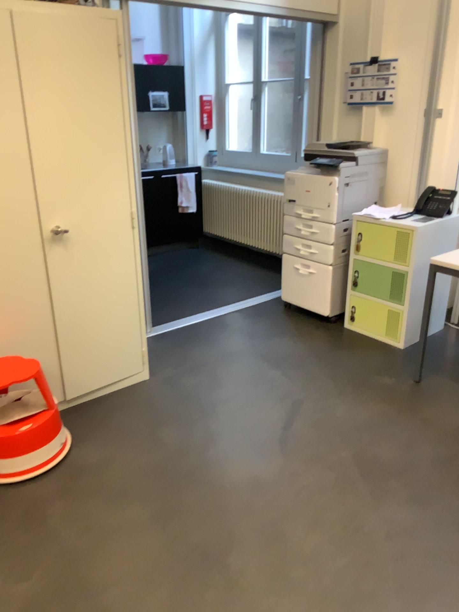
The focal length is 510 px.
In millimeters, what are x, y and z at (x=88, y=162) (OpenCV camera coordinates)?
(-660, -644, 2381)

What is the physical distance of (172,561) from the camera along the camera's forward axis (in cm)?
175

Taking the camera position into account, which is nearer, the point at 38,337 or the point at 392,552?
the point at 392,552

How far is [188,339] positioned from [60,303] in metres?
1.15

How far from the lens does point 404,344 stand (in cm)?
331

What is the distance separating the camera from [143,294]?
2.85m

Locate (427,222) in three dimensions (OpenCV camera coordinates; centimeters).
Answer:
(119, -46, 300)

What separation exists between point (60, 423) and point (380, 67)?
122 inches

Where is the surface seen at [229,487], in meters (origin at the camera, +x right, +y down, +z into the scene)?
(0.00, 0.78, 2.09)

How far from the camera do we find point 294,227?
3.74 meters

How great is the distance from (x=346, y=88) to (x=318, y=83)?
0.36 meters

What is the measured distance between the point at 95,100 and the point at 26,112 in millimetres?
328

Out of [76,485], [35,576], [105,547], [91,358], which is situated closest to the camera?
[35,576]

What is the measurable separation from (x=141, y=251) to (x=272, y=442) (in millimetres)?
1222

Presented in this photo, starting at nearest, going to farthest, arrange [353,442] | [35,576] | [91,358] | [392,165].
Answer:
[35,576]
[353,442]
[91,358]
[392,165]

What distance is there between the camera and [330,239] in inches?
137

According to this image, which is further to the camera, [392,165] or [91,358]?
[392,165]

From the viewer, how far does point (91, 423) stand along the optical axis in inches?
100.0

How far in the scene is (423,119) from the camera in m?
3.38

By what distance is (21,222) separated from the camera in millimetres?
2254

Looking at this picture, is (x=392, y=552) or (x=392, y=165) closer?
(x=392, y=552)

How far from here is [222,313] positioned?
12.7ft

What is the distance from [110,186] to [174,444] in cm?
129
